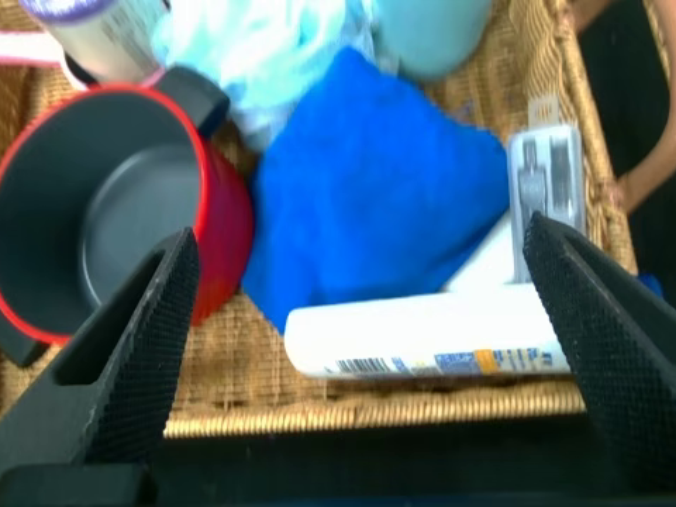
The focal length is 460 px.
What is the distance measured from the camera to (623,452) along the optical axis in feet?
0.29

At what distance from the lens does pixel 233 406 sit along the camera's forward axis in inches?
11.21

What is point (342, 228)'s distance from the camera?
25.6cm

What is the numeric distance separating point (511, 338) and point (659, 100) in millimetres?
230

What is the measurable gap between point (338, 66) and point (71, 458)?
227mm

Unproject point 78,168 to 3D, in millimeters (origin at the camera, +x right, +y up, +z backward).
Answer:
(-175, 57, -299)

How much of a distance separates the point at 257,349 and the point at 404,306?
0.369 feet

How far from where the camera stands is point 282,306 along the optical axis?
0.26 m

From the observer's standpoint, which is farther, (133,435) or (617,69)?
(617,69)

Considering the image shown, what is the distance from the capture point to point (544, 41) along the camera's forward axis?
273 mm

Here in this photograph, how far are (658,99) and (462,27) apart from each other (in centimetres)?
15.7

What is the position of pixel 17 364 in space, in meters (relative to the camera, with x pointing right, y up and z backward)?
(-0.175, -0.060, -0.242)

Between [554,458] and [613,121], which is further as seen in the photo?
[613,121]

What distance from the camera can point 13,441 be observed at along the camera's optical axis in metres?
0.07

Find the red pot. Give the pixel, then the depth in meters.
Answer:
[109,210], 0.323 meters

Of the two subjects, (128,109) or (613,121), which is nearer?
(128,109)

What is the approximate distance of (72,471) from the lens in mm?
62

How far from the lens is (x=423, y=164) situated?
24.6cm
